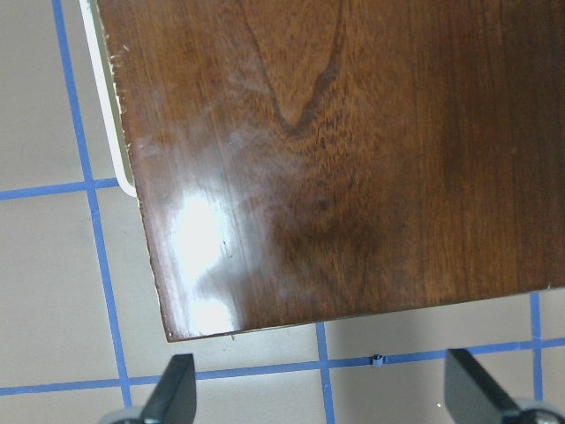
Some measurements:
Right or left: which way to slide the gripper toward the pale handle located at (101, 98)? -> left
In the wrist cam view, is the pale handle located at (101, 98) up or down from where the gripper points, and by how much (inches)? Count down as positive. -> -4.9
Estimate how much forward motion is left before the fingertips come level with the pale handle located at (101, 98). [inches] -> 5.8
